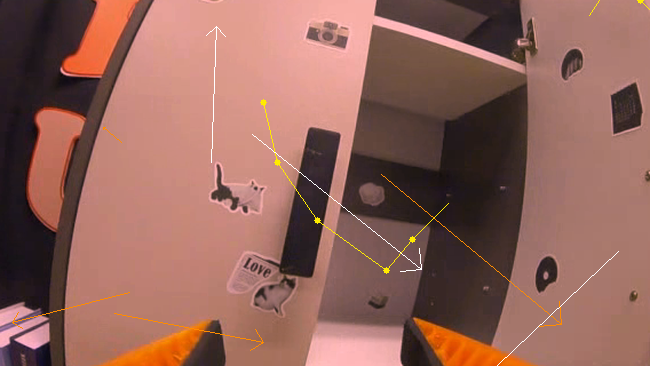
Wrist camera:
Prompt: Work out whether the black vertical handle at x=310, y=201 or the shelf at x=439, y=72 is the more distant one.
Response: The shelf

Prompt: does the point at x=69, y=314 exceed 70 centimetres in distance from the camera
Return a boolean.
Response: False

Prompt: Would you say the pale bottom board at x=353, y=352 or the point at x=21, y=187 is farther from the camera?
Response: The point at x=21, y=187

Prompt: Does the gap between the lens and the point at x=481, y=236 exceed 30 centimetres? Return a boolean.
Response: True

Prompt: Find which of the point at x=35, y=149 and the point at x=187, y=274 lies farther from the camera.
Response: The point at x=35, y=149

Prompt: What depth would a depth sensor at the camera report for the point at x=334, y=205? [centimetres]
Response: 35.7 centimetres

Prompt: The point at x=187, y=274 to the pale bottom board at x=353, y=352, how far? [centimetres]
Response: 27.4 centimetres

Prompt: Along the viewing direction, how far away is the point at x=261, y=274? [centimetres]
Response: 34.1 centimetres

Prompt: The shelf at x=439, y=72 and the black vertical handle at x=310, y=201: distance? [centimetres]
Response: 32.5 centimetres

